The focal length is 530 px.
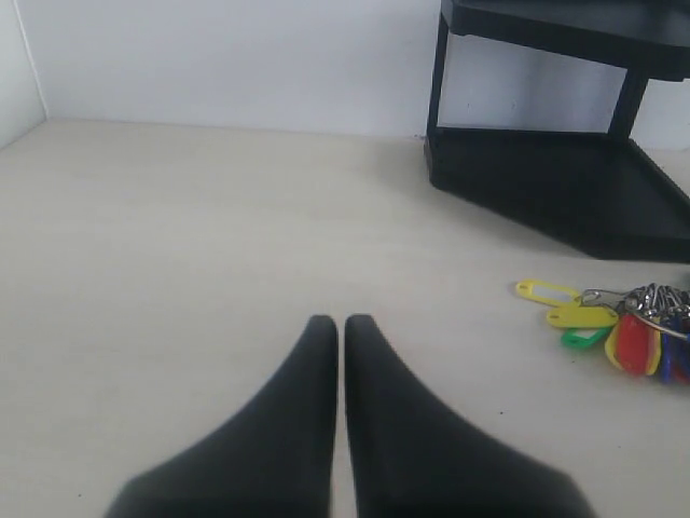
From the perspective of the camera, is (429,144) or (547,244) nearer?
(547,244)

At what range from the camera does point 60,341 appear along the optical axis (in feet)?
1.236

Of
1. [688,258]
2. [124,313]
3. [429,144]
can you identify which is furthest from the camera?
[429,144]

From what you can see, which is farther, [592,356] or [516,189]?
[516,189]

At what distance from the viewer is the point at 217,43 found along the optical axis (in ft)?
2.142

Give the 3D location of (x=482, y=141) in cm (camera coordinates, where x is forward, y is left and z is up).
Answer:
(64.7, -16.9, 11.3)

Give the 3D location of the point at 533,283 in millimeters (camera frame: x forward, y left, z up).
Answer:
(432, -154, -39)

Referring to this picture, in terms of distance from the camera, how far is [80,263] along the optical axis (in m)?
0.452

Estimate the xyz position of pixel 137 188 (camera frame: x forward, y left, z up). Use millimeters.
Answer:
(564, 217, 49)

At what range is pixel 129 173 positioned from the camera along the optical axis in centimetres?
59.6

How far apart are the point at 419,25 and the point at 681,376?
45.1 centimetres

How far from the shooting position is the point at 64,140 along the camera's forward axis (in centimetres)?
66.9

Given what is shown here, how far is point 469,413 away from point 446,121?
43.6cm

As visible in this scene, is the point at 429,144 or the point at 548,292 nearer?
the point at 548,292

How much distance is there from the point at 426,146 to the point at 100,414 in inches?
17.20

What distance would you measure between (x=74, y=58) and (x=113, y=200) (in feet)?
0.853

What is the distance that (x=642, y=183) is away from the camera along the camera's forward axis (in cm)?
55.9

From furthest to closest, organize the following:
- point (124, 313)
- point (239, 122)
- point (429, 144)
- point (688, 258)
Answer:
point (239, 122), point (429, 144), point (688, 258), point (124, 313)

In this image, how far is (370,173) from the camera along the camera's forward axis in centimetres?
60.6

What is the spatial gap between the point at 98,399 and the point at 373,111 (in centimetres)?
47.6

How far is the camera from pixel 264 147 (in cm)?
66.1

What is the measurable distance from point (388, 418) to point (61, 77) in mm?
767

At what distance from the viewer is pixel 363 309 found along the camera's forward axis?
41.6 centimetres
